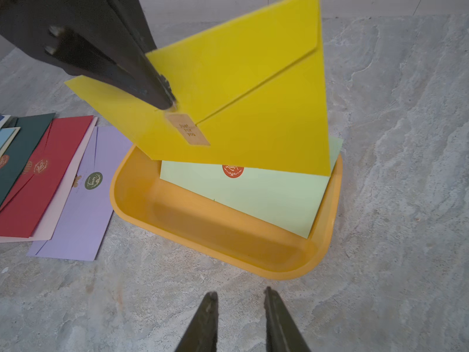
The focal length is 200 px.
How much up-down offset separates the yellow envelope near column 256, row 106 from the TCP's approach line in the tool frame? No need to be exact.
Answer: 7cm up.
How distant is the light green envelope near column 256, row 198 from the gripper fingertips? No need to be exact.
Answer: Roughly 16cm.
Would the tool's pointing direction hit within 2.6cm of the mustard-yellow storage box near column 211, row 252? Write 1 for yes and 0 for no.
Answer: 0
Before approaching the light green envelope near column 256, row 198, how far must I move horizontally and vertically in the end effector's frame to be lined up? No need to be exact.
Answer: 2cm to the right, 4cm down.
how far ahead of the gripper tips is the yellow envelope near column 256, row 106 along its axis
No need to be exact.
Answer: Roughly 8cm.
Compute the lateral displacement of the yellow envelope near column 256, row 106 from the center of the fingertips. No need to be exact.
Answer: 1cm to the right.
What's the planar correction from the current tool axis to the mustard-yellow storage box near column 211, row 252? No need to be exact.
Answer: 3cm to the left, 5cm down.
